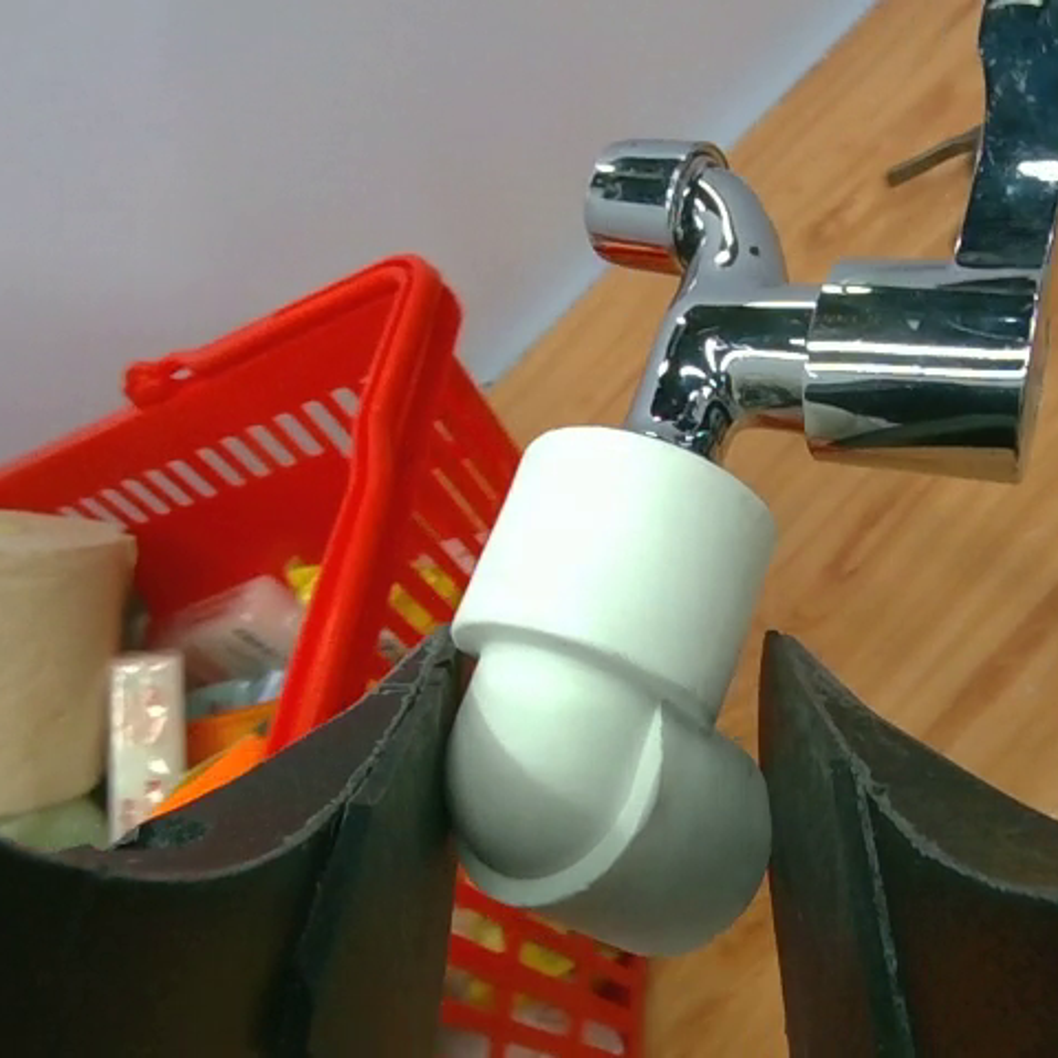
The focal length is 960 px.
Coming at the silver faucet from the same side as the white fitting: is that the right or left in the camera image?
left
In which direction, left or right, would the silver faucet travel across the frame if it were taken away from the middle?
right
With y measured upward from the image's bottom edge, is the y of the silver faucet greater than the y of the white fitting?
yes
